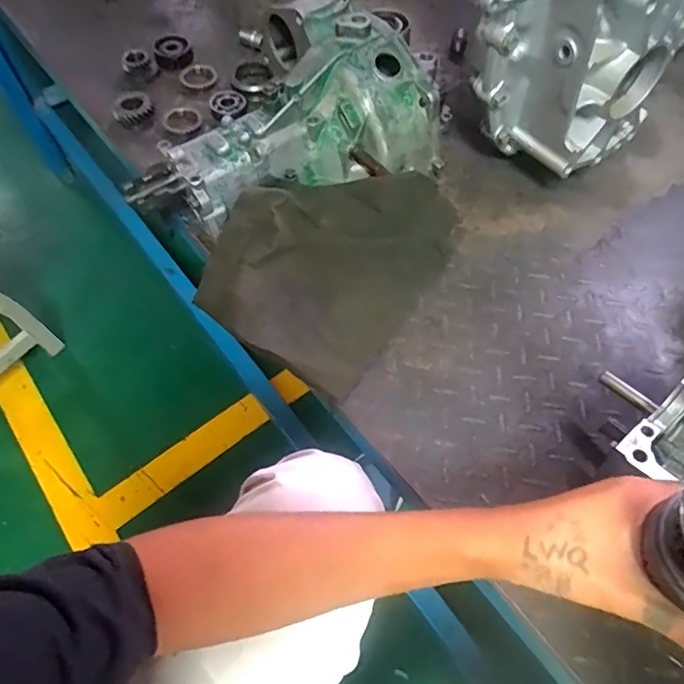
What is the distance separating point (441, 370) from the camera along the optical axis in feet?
1.824

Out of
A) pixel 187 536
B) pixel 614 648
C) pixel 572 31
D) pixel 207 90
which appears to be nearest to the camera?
pixel 187 536

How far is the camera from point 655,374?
0.549 m

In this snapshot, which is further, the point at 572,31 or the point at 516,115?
the point at 516,115

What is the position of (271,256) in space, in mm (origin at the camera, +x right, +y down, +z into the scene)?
(-79, -96, 593)

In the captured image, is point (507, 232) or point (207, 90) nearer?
point (507, 232)

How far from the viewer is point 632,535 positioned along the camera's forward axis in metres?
0.305

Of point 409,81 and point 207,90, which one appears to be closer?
point 409,81

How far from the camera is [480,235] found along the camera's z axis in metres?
0.650

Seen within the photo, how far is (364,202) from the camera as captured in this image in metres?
0.611

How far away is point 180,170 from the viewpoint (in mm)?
591

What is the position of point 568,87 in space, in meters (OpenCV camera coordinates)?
(0.236, -0.266, 0.551)

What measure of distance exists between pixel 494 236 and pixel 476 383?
0.684ft

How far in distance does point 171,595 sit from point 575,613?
12.59 inches

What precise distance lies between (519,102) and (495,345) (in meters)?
0.292

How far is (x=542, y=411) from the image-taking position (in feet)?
1.754

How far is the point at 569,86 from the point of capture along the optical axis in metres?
0.550

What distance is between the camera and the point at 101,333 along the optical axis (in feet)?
4.630

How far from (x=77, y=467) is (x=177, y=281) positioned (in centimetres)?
46.2

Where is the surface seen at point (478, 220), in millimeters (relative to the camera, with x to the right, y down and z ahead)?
(172, -152, 662)

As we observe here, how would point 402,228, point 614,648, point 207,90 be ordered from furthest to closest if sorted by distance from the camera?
point 207,90
point 402,228
point 614,648

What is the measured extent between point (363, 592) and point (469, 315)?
13.33 inches

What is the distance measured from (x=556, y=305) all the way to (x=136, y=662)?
52.0 centimetres
